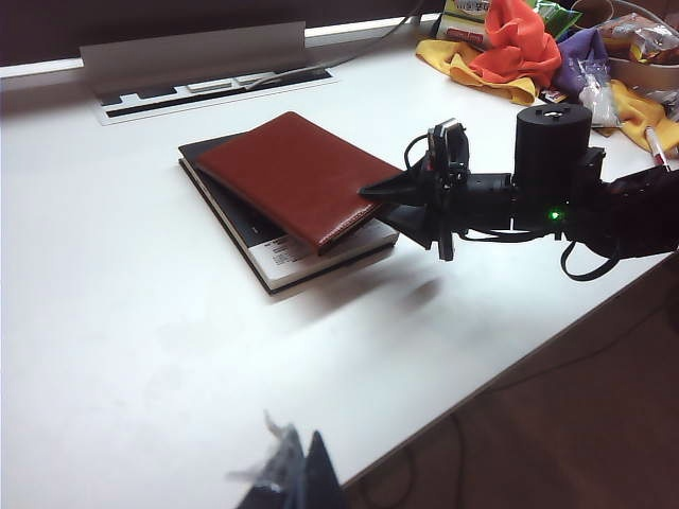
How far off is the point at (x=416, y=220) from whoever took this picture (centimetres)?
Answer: 51.6 centimetres.
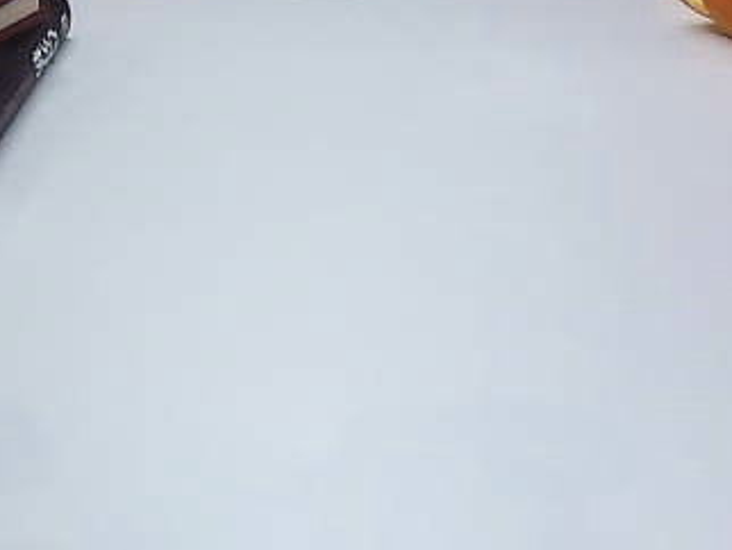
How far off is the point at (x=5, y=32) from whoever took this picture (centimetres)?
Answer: 50.0 centimetres.
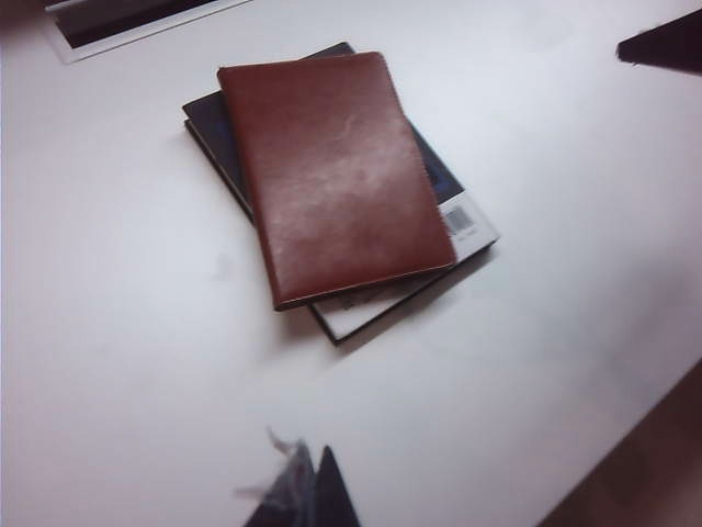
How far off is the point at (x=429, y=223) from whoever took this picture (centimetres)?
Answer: 40.3 centimetres.
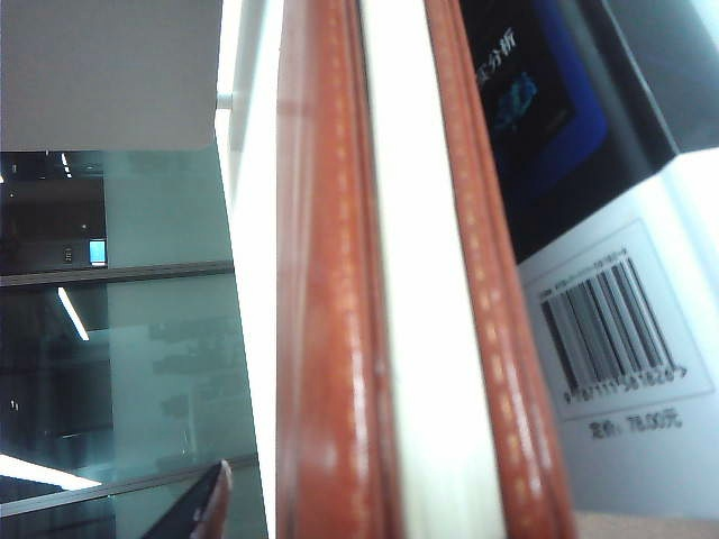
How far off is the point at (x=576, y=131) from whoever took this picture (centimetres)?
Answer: 9.6 centimetres.
